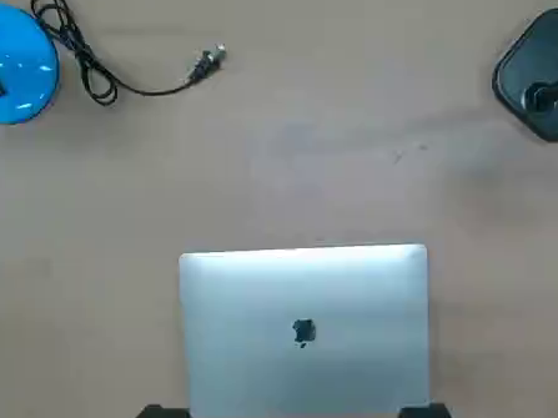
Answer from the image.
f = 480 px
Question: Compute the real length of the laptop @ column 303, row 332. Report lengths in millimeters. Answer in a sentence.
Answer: The estimated length of the laptop @ column 303, row 332 is 301mm.

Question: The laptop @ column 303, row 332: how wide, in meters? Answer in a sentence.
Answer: In reality, the laptop @ column 303, row 332 is 0.213m wide.

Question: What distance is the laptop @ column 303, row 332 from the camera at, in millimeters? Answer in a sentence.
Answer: The range from the camera to the laptop @ column 303, row 332 is 598mm.

